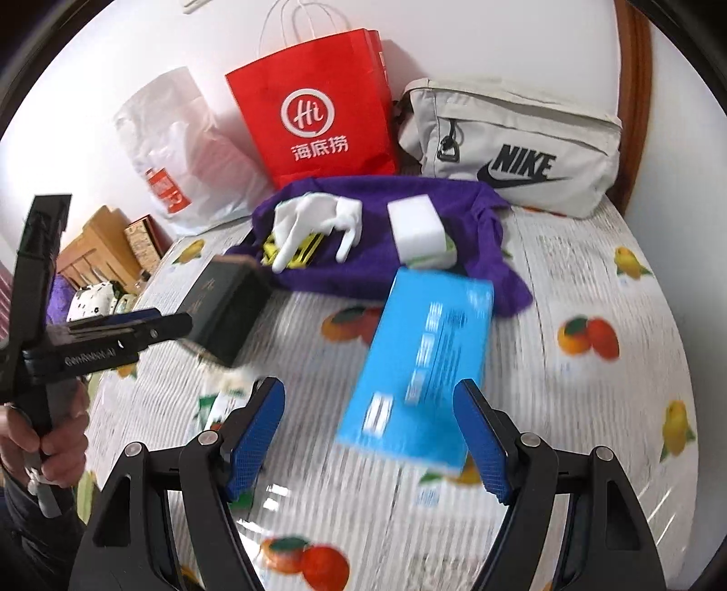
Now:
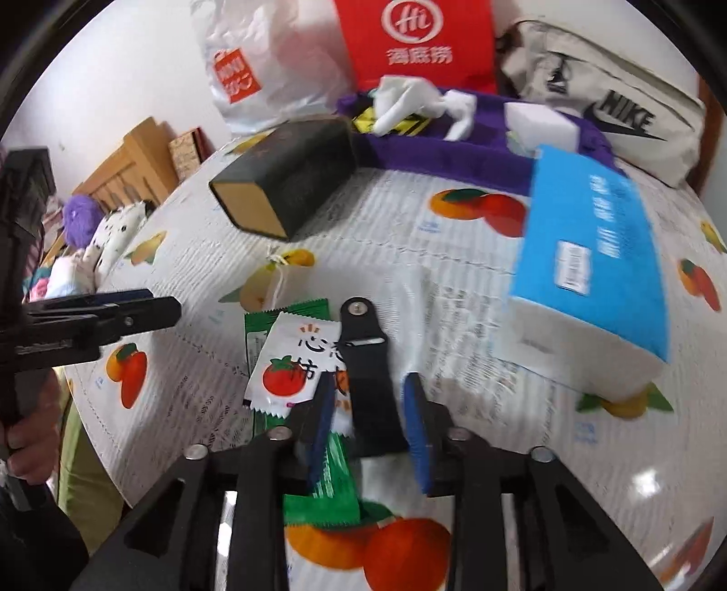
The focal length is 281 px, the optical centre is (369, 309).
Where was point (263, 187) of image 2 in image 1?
[202, 345]
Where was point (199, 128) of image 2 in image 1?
[149, 216]
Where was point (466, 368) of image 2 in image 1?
[341, 460]
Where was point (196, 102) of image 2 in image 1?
[141, 195]
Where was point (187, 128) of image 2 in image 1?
[138, 217]
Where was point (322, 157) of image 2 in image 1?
[239, 303]
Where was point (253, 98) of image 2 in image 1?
[186, 211]
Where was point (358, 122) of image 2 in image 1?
[266, 246]
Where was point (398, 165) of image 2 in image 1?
[300, 289]
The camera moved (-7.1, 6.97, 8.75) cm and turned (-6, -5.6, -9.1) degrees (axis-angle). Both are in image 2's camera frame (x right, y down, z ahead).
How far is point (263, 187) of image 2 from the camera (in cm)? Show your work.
Match in image 1: (202, 345)
Lens distortion: too large to triangulate
Estimated depth: about 17.3 cm
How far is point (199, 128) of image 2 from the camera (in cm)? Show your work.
Match in image 1: (149, 216)
Lens distortion: too large to triangulate
Estimated depth: about 59.7 cm
